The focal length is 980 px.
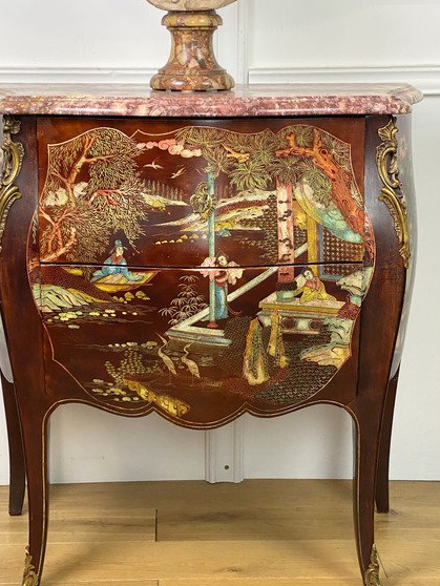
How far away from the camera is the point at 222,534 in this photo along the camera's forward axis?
192 centimetres

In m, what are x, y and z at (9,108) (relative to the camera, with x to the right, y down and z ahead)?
(-0.31, -0.28, 1.46)

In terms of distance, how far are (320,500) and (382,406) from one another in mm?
491

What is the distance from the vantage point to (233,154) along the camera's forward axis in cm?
150

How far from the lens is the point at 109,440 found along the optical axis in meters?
2.14

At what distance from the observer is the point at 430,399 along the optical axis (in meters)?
2.16

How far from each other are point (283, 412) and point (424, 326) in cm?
60

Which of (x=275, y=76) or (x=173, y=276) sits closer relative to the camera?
(x=173, y=276)

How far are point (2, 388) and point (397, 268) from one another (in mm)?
855

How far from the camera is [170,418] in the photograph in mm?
1641

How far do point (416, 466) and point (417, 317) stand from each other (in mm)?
343

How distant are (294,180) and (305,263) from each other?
0.43 feet

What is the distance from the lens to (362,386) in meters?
1.63

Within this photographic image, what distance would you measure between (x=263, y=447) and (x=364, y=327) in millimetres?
657

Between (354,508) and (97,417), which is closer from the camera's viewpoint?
(354,508)

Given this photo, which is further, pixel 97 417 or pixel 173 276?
pixel 97 417

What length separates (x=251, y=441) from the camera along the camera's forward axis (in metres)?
2.16

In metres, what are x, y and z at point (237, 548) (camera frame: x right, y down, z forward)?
(0.03, 0.49, 1.86)

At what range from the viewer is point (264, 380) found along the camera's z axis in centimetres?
160

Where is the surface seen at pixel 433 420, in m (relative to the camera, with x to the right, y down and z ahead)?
(0.47, 0.28, 2.17)

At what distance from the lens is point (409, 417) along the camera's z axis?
85.3 inches
